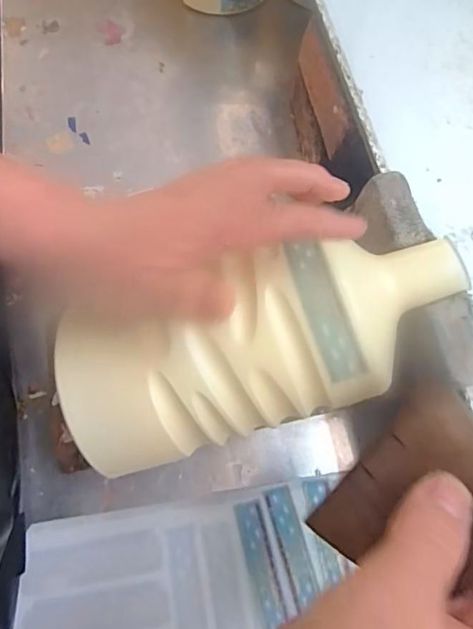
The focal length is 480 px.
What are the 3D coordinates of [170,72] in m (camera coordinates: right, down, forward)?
(-0.071, -0.263, 0.457)

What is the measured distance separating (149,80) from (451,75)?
282mm

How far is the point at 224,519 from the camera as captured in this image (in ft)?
1.227

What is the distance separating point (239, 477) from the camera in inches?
15.19

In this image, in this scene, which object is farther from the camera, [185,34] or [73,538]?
[185,34]

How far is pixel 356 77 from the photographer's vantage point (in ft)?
1.078

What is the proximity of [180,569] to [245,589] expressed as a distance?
4.4cm

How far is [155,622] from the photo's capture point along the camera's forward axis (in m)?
0.358

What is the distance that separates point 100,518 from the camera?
370mm

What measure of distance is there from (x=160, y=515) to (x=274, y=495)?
0.081 meters

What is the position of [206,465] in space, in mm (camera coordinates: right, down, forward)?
(-26, 100, 386)

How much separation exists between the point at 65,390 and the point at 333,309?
14.8 cm

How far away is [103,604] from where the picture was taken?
359mm

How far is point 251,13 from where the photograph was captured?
48.1 centimetres

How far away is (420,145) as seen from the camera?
1.038 feet

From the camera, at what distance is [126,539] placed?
0.368 m

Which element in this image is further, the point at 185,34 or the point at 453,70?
the point at 185,34

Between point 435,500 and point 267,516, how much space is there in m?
0.189

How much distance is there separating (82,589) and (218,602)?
90mm

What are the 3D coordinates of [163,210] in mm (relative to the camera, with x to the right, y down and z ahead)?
(-38, -56, 229)
